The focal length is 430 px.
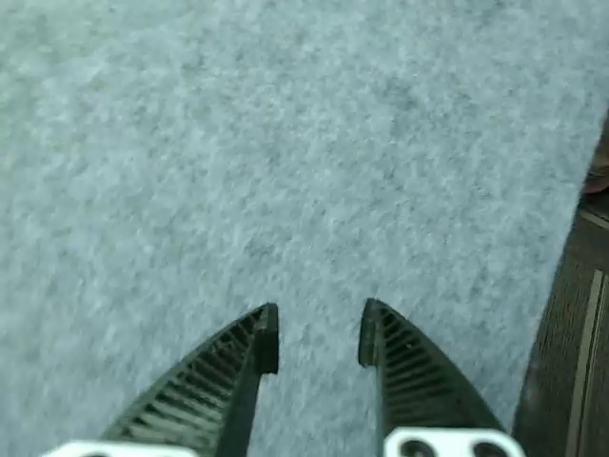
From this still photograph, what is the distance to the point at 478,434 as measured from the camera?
0.247 ft

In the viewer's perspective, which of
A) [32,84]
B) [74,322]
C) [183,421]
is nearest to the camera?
[183,421]

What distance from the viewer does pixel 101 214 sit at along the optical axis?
0.495ft

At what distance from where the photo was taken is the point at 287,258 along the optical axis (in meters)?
0.16

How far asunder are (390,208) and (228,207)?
2.45 inches

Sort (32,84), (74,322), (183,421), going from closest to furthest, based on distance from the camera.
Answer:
(183,421)
(74,322)
(32,84)

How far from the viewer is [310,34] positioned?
0.19 meters

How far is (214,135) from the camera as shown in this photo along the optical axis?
16.6 cm

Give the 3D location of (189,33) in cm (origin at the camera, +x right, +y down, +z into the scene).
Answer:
(-5.2, -8.0, 17.7)

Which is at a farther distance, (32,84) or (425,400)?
(32,84)

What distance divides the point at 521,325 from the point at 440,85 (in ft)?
0.35

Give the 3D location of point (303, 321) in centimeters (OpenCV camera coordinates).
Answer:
(-0.4, 3.3, 15.0)

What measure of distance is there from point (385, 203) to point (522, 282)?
62 mm

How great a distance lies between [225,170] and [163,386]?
9.1 cm

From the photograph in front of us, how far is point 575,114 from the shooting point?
7.75 inches

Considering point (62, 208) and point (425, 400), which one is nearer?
point (425, 400)

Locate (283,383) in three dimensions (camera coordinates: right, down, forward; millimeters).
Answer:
(-11, 52, 144)

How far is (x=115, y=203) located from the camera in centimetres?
15.3

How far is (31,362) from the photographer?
0.13m

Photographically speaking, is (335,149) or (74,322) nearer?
(74,322)

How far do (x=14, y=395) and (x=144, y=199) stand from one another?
0.238 ft

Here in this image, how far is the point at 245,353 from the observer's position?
101mm

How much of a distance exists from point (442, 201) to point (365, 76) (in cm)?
6.3
